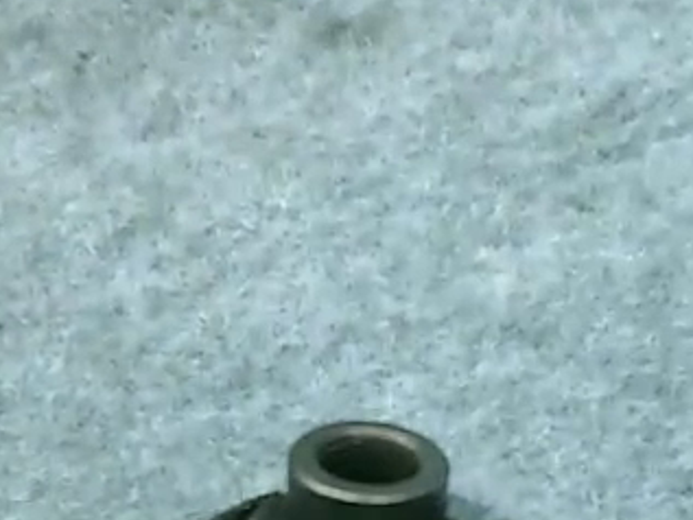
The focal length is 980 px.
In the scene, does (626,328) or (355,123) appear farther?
(355,123)

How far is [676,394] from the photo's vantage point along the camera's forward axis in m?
0.16

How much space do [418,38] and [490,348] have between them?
61 mm

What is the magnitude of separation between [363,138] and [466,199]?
0.076 ft

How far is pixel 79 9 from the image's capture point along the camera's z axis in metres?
0.21

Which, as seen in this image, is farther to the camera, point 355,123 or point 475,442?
point 355,123

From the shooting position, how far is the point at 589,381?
16.4 centimetres

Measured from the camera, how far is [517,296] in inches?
6.74

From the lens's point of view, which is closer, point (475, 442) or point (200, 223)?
point (475, 442)

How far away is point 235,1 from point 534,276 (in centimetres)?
8.1

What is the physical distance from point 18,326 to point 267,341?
49 mm

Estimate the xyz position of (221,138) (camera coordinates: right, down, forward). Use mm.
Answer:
(-24, -23, 192)

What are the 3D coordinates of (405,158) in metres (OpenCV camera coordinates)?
(0.011, -0.019, 0.183)

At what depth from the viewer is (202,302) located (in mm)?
184

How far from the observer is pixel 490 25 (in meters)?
0.19

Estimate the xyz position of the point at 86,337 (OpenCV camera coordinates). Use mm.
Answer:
(-48, 15, 187)

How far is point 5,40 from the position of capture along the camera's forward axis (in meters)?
0.21

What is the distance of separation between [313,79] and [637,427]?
0.290 ft

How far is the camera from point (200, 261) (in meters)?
0.19

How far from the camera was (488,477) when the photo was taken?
0.536 feet

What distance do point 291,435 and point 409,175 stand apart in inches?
2.04
